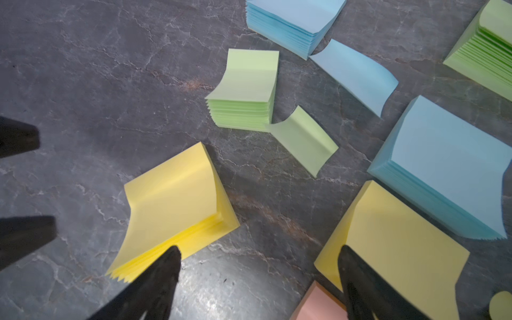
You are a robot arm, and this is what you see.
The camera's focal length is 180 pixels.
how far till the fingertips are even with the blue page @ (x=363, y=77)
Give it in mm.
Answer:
117 mm
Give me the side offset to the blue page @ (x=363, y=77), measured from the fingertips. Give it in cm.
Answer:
right: 9.7 cm
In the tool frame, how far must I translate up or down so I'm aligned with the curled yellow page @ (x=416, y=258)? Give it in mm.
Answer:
down: 28 mm
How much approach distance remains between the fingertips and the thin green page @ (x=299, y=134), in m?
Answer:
0.093 m
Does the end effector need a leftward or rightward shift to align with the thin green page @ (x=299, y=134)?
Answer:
right
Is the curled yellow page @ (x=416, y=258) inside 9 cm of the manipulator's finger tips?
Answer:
no
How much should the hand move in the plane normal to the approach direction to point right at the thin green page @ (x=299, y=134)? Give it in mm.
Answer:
right: 37 mm / up: 31 mm
